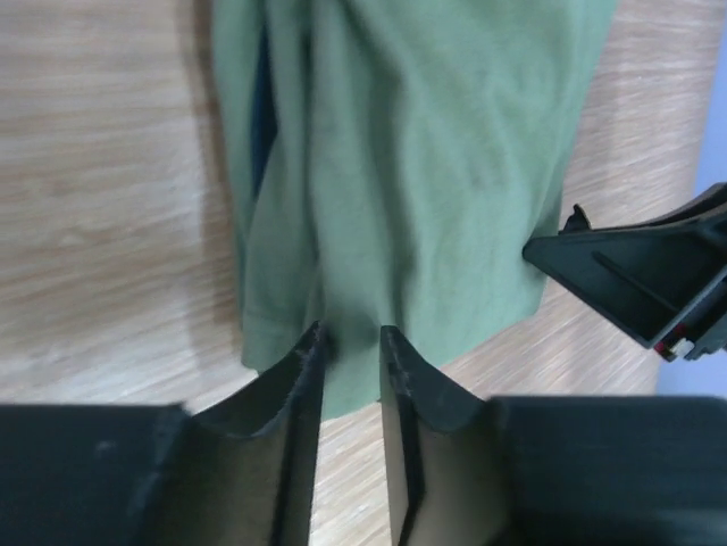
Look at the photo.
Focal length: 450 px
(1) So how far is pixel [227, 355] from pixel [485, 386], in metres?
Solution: 0.203
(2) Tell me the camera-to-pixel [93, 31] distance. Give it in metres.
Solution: 0.128
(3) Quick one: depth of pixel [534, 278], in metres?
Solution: 0.264
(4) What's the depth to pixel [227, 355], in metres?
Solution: 0.182
